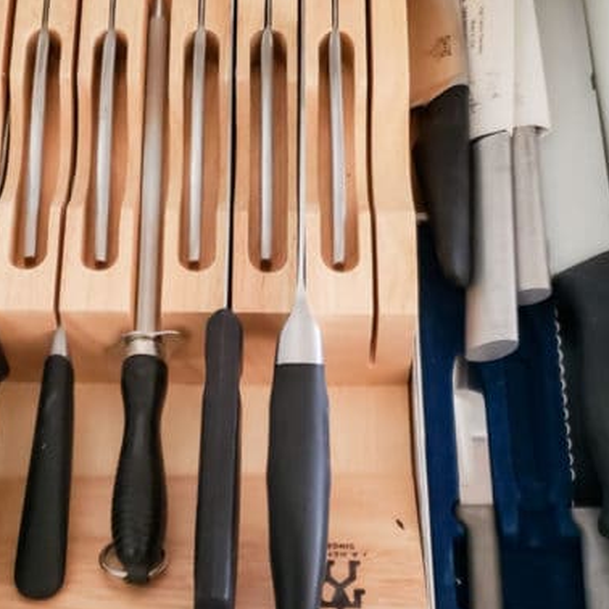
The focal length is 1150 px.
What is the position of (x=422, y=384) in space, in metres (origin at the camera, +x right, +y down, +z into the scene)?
(0.07, 0.05, 0.66)

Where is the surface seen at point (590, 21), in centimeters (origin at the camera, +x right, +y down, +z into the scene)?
(18, -18, 73)

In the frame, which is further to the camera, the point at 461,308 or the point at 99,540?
the point at 461,308

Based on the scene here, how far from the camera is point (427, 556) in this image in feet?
1.94

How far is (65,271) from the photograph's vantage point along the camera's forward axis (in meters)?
0.59

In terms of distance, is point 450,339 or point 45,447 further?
point 450,339

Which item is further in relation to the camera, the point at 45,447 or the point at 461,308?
the point at 461,308

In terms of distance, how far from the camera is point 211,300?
59cm

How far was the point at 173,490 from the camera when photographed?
0.59m

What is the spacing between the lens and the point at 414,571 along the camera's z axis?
576mm

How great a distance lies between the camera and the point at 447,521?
2.03 ft

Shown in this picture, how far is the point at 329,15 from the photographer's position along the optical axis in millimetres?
668

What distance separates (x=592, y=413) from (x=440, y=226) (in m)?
0.14

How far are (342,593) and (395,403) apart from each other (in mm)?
118

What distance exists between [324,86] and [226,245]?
0.42 feet

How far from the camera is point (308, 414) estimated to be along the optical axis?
1.77 ft

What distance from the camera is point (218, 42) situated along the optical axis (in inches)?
26.0

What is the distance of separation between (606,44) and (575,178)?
0.09m

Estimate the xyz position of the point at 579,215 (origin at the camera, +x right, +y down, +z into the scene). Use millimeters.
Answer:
(156, -51, 662)

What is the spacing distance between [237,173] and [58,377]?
149mm

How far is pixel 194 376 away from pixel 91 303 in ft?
0.26
